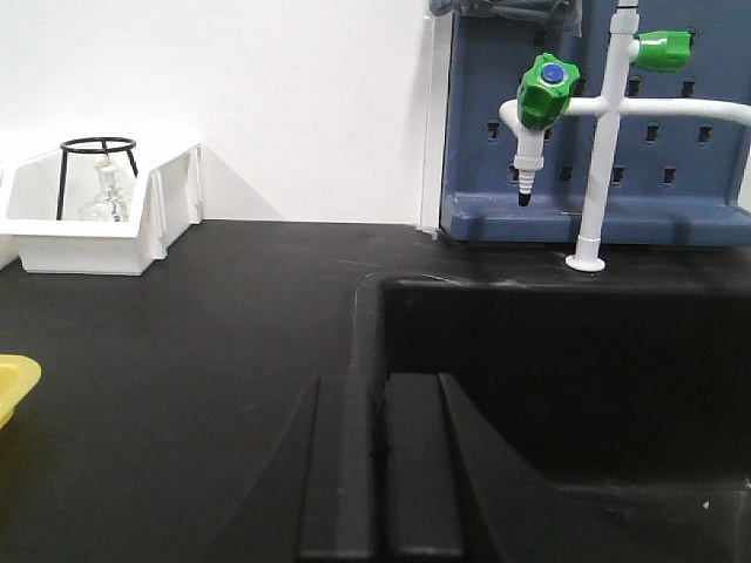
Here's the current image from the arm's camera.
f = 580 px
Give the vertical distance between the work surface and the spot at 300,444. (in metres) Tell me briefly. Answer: Its height is 0.199m.
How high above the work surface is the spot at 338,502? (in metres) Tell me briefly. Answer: It's 0.202m up.
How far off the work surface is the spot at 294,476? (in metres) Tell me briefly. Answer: It's 0.201m up.
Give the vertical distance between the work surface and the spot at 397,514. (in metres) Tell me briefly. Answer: It's 0.200m up.
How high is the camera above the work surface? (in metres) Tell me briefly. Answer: The camera is at 0.263m.
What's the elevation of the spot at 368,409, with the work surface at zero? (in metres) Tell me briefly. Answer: Its height is 0.199m.
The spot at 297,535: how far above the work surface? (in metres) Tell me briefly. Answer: It's 0.203m up.
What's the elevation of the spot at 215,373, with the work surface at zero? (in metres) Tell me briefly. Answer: It's 0.000m up.
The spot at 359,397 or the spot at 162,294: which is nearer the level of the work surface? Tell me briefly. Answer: It's the spot at 162,294.
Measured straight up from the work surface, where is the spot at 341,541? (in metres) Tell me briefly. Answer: Its height is 0.203m.
